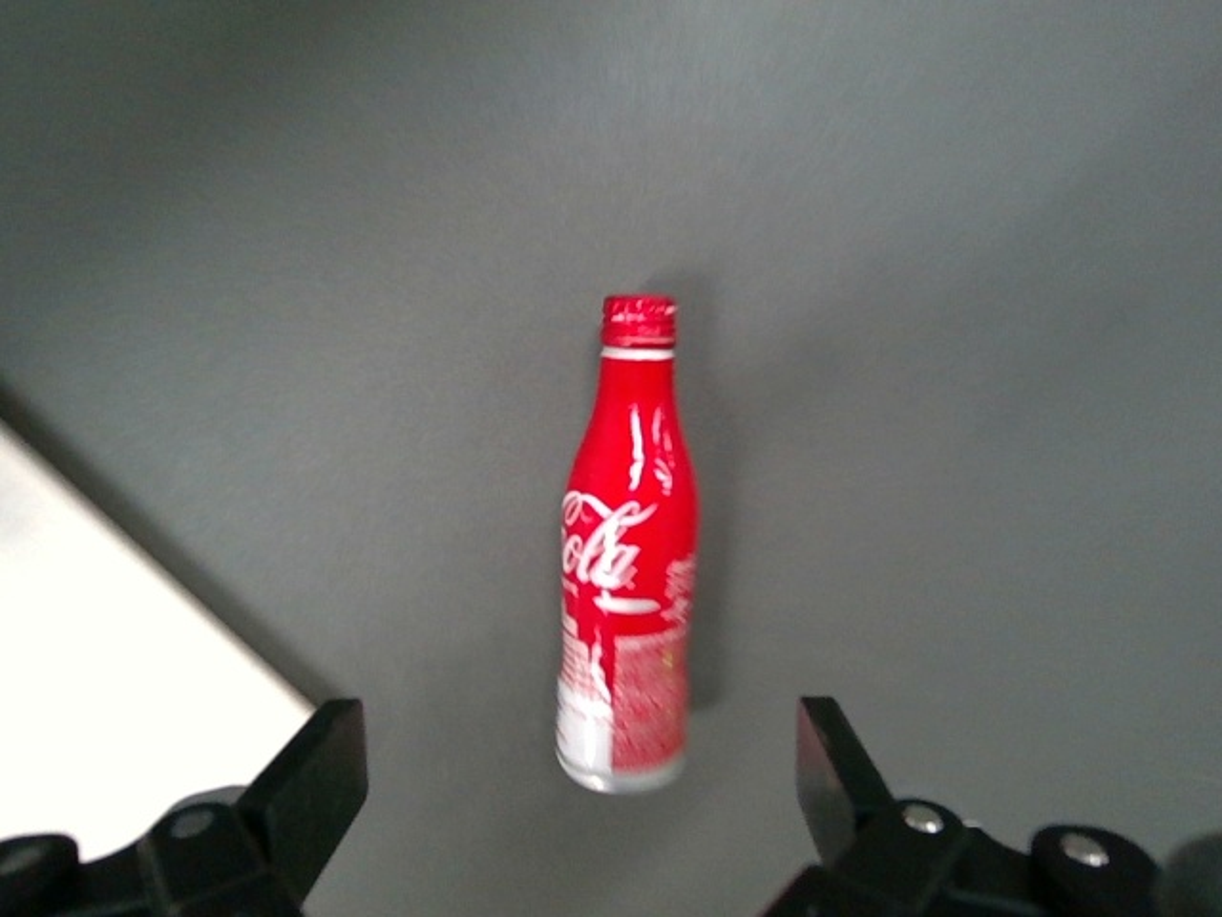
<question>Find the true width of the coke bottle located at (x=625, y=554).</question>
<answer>4.7cm</answer>
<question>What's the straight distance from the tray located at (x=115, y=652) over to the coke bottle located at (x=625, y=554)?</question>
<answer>22.8cm</answer>
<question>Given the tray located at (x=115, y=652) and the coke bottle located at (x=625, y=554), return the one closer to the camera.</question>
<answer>the coke bottle</answer>
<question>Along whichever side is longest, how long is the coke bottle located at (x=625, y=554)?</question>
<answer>17.7cm</answer>
